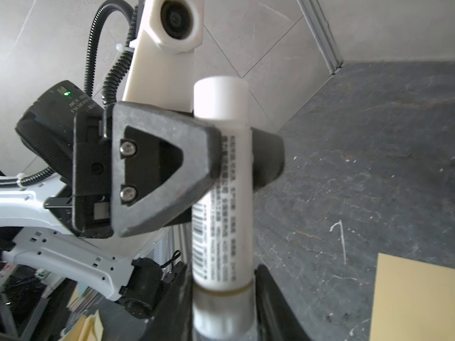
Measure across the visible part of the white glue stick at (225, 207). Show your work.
True size ≈ 2.4 cm
Edge pixels: (192, 207), (252, 208)
Apparent size = sqrt((252 - 192)^2 + (208 - 207)^2) = 60 px
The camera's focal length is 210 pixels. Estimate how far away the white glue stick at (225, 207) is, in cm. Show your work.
Distance from the camera = focal length * true size / apparent size = 210 * 2.4 / 60 = 8.4 cm
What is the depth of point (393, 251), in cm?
29.0
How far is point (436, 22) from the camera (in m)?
0.42
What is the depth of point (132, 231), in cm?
10.3
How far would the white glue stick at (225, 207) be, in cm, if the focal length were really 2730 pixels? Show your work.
Distance from the camera = focal length * true size / apparent size = 2730 * 2.4 / 60 = 109.2 cm
